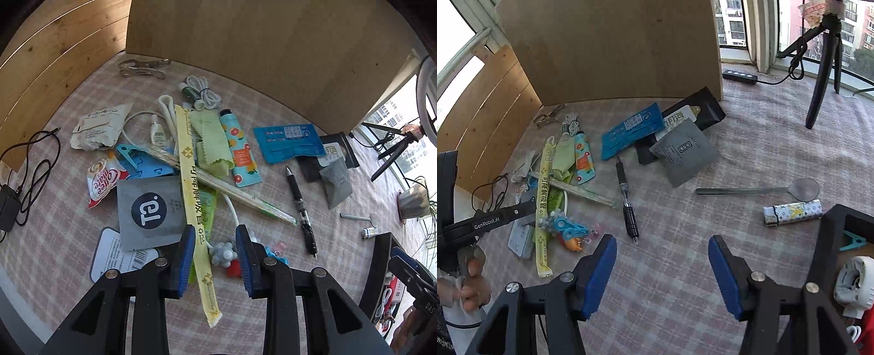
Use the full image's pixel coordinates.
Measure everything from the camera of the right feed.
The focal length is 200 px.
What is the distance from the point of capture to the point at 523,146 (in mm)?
471

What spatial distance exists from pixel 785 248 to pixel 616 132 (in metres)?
0.32

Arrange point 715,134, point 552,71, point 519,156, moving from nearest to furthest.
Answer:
point 715,134 < point 552,71 < point 519,156

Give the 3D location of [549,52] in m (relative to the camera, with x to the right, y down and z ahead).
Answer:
(-0.250, -0.295, 0.345)

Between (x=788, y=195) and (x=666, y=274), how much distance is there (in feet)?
0.59

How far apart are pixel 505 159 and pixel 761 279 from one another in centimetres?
66.0

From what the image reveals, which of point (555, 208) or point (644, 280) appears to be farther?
point (555, 208)

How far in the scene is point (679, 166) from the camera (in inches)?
10.17

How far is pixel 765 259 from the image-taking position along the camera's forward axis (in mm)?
185

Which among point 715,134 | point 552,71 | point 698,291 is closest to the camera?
point 698,291

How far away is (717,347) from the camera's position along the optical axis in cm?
15.2

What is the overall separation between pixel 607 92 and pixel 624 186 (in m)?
0.24

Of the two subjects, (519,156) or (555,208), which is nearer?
(555,208)

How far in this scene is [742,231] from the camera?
8.22 inches

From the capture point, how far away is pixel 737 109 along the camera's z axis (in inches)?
11.42

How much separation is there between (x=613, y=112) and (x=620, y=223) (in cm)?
23.3

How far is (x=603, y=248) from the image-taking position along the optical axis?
0.10 metres

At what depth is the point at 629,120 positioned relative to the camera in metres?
0.34

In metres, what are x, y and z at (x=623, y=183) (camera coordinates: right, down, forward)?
(-0.045, 0.009, 0.281)

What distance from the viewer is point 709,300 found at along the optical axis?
0.606 feet

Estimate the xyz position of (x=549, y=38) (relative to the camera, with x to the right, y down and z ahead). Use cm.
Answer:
(-23.3, -30.8, 30.7)

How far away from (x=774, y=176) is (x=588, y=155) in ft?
0.97

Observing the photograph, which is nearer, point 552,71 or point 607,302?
point 607,302
